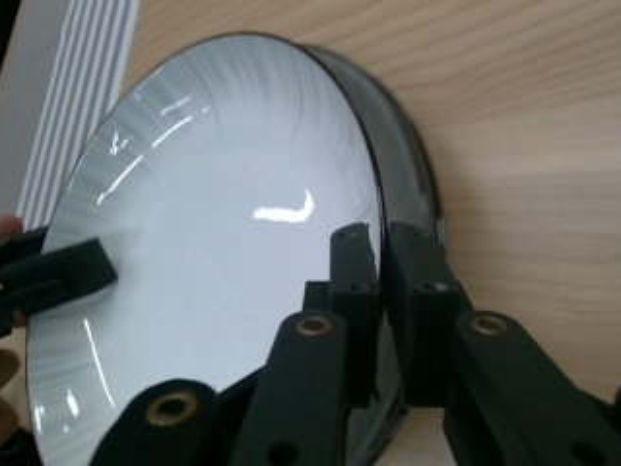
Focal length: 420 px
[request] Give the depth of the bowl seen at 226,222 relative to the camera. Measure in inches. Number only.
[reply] 7.5
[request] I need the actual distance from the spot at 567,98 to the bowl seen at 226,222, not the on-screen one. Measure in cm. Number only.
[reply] 14.1
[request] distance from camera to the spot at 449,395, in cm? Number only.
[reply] 7.5
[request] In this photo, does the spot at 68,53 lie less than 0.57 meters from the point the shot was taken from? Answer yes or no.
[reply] yes
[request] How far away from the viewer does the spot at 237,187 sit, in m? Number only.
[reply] 0.191
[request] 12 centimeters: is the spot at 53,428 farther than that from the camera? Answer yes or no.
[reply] yes
